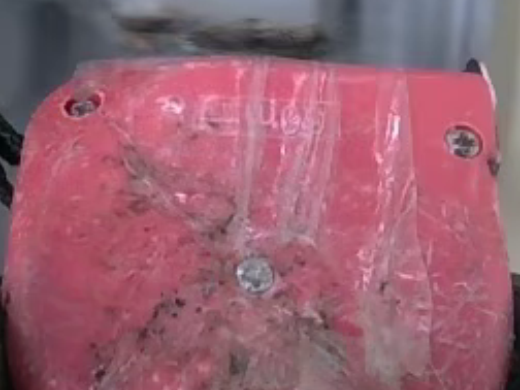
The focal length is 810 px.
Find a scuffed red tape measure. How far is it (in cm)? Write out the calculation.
Position in the image: (256, 281)
Opposite edges: (7, 302), (510, 302)
Size in the image = 510 − 7 = 503 px
Physical size ≈ 5.4 cm
Depth = focal length × physical size ÷ size in the image = 810 × 5.4 ÷ 503 = 8.7 cm
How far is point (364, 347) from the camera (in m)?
0.083
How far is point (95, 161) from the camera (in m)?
0.092
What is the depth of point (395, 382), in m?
0.082
